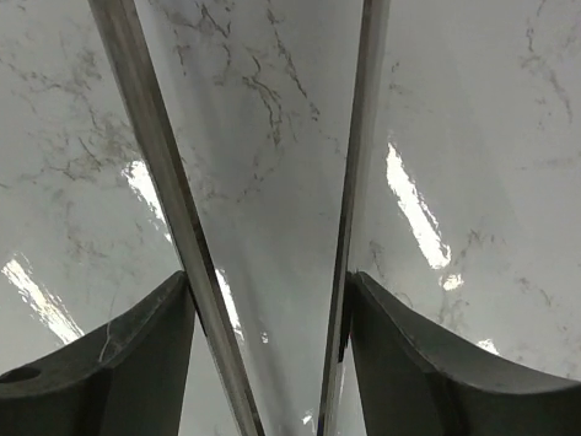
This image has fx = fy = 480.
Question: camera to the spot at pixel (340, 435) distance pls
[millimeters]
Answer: 186 mm.

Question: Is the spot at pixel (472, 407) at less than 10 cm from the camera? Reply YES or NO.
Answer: YES.

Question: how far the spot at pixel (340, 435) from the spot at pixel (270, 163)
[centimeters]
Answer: 11.1 cm.

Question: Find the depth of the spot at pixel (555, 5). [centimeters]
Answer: 12.9 cm.

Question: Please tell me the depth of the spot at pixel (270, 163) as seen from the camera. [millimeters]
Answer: 146 mm.

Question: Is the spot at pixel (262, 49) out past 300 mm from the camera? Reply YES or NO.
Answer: NO.

